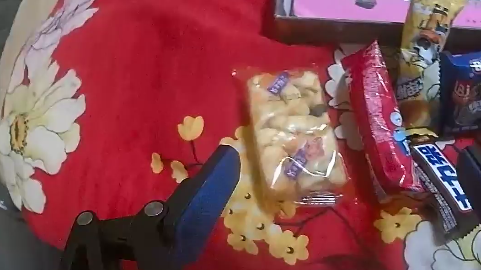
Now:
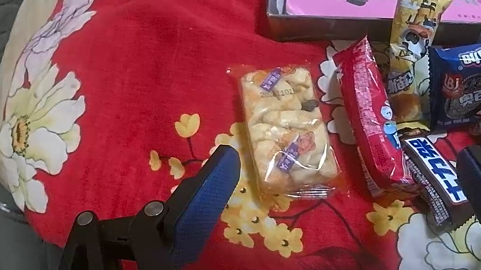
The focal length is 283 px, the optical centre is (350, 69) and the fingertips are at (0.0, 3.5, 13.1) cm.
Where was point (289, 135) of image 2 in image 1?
[297, 140]
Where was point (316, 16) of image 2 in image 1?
[324, 18]
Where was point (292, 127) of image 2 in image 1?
[300, 132]
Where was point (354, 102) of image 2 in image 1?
[363, 108]
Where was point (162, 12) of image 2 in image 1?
[165, 11]
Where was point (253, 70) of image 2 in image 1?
[259, 72]
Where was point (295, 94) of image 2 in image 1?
[303, 98]
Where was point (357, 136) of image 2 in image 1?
[366, 143]
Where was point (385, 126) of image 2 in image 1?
[394, 132]
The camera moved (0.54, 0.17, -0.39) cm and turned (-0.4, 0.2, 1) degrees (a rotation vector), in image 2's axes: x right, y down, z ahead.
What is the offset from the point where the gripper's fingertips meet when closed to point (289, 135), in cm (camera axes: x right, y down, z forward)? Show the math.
In image 1: (297, 140)
Lens distortion: small
Corrected for the turn = (297, 140) rotated by (0.4, -0.2, -1) degrees = (297, 139)
Shift in x = 297 − 289 = 8 px, too small to triangulate
Depth by eye ≈ 15.6 cm
Right of the camera ≈ -3.5 cm
Down from the camera ≈ 3.7 cm
From the fingertips = (right, down, depth) − fingertips = (-3.5, 3.7, 15.6) − (0.0, 3.5, 13.1) = (-3.5, 0.2, 2.5) cm
Would the fingertips close on that exact spot? no
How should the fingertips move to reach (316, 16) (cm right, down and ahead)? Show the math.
In image 1: (324, 18)
Lens distortion: small
Corrected for the turn = (324, 18) rotated by (0.4, -0.2, -1) degrees = (322, 16)
Shift in x = 322 − 316 = 6 px, too small to triangulate
Depth by eye ≈ 19.3 cm
Right of the camera = (x − centre x) × depth ÷ focal length = (316 − 350) × 19.3 ÷ 283 = -2.3 cm
Down from the camera = (y − centre y) × depth ÷ focal length = (16 − 69) × 19.3 ÷ 283 = -3.6 cm
From the fingertips = (right, down, depth) − fingertips = (-2.3, -3.6, 19.3) − (0.0, 3.5, 13.1) = (-2.3, -7.1, 6.2) cm
Would the fingertips close on that exact spot? no
